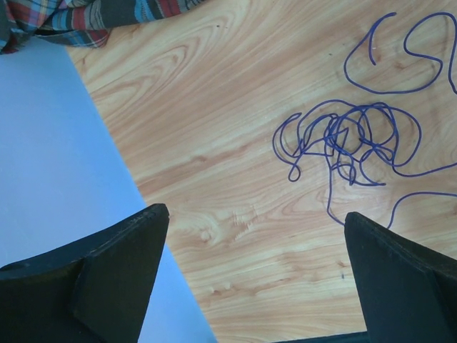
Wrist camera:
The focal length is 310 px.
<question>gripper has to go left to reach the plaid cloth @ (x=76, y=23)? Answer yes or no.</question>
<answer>Yes.</answer>
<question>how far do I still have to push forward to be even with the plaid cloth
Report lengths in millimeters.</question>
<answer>259 mm.</answer>
